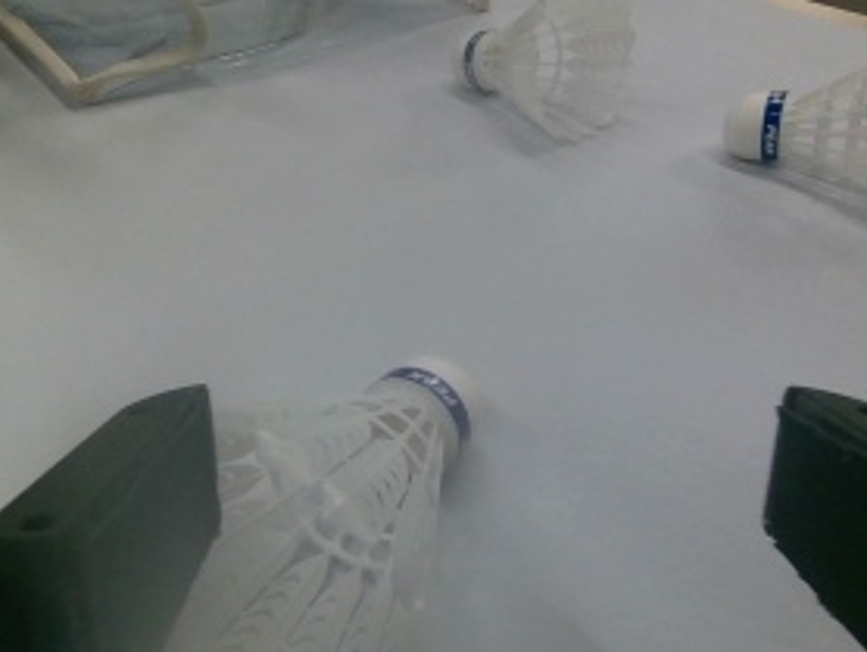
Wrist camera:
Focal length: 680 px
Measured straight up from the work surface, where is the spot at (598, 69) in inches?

0.7 in

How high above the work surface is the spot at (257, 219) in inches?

0.0 in

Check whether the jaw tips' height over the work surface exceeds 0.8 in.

yes

